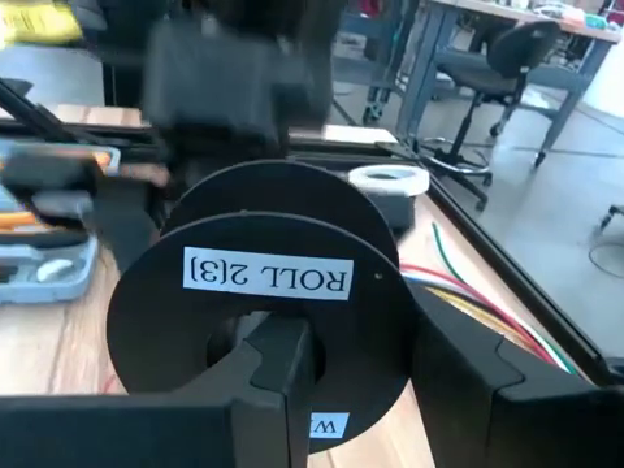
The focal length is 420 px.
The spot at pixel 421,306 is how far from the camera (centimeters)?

9cm.

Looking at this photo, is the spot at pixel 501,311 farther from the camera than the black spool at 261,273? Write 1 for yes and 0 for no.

1

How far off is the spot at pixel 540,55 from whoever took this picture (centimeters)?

The depth is 210cm.

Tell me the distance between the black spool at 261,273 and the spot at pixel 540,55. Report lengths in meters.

Just about 2.51m.

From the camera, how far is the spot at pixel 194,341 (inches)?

4in, roughly.

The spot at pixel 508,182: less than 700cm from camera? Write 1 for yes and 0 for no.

1

